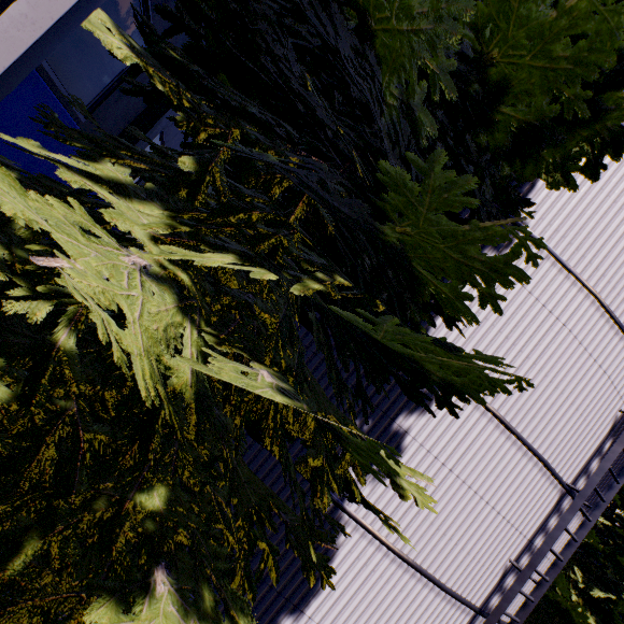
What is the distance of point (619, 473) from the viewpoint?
7.54m

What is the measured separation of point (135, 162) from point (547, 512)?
9604 millimetres

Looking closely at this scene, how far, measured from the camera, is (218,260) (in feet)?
8.40

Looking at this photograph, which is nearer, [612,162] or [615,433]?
[612,162]

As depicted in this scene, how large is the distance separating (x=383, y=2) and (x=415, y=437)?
6008 millimetres

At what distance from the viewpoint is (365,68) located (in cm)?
342

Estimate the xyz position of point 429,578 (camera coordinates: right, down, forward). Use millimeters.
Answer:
(2163, 4936, 6290)

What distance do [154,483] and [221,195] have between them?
2.90 meters

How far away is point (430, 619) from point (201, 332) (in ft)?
24.6

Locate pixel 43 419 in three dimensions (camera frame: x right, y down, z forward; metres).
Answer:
(-2.27, 0.90, 2.79)

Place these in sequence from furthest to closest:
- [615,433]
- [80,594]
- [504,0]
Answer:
1. [615,433]
2. [80,594]
3. [504,0]

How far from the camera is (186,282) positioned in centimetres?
278

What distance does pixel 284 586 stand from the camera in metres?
5.80

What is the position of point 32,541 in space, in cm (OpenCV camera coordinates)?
(-191, 157, 223)

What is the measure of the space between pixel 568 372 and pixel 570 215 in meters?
3.07

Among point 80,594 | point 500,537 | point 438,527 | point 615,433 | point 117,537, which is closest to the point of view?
point 117,537

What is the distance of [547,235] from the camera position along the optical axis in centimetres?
688

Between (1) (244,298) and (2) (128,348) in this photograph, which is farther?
(1) (244,298)

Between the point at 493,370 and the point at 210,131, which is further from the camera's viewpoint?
the point at 210,131

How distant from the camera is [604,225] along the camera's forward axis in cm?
707

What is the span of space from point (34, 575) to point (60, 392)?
150 centimetres

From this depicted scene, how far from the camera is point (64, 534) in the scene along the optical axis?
2387mm

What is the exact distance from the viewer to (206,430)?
3.45 m
